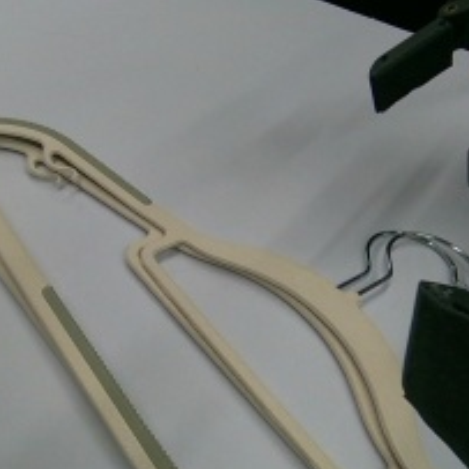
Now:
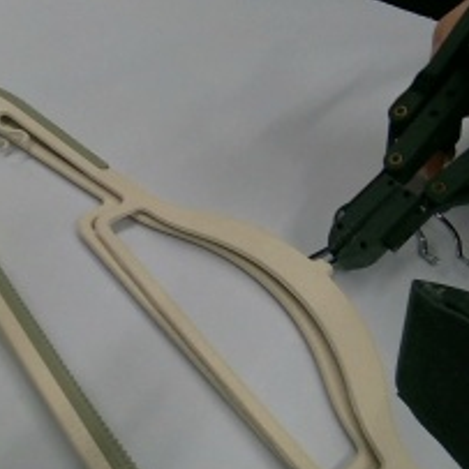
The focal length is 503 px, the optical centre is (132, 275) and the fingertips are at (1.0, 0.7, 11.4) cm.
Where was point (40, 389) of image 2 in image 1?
[95, 405]
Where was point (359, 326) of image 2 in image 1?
[385, 351]
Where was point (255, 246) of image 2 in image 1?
[285, 275]
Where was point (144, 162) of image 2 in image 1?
[182, 197]
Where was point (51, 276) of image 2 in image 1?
[103, 302]
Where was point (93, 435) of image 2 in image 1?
[146, 449]
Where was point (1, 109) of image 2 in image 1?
[52, 148]
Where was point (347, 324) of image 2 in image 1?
[375, 349]
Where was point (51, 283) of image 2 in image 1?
[103, 308]
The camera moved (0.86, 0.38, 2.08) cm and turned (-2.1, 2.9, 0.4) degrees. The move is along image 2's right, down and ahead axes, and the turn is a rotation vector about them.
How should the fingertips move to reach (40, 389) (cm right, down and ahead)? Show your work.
Match in image 1: (95, 405)
Lens distortion: small
Corrected for the turn = (95, 405) rotated by (2.1, -2.9, -0.4) degrees = (71, 386)
Parallax in x = 71 - 40 = 31 px
Pixels from centre = 71 - 132 = -61 px
Depth = (focal length * move right - pixels from centre * move ahead) / parallax = (503 * 0.86 - (-61) * 2.08) / 31 = (432.58 - (-126.88)) / 31 = 559.46 / 31 = 18.0 cm
Right of the camera = (x - centre x) * depth / focal length = (40 - 132) * 18.0 / 503 = -3.3 cm
Down from the camera = (y - centre y) * depth / focal length = (389 - 275) * 18.0 / 503 = 4.1 cm
Offset = (right, down, depth) - fingertips = (-3.3, 4.1, 18.0) - (1.0, 0.7, 11.4) = (-4.3, 3.4, 6.6) cm
Between the fingers? no
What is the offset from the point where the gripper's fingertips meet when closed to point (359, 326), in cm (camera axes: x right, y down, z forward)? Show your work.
Match in image 1: (385, 351)
Lens distortion: small
Corrected for the turn = (385, 351) rotated by (2.1, -2.9, -0.4) degrees = (353, 329)
Parallax in x = 353 - 359 = -6 px, too small to triangulate
Depth ~ 20.6 cm
Right of the camera = (x - centre x) * depth / focal length = (359 - 132) * 20.6 / 503 = 9.3 cm
Down from the camera = (y - centre y) * depth / focal length = (326 - 275) * 20.6 / 503 = 2.1 cm
Offset = (right, down, depth) - fingertips = (9.3, 2.1, 20.6) - (1.0, 0.7, 11.4) = (8.3, 1.4, 9.2) cm
Between the fingers? no
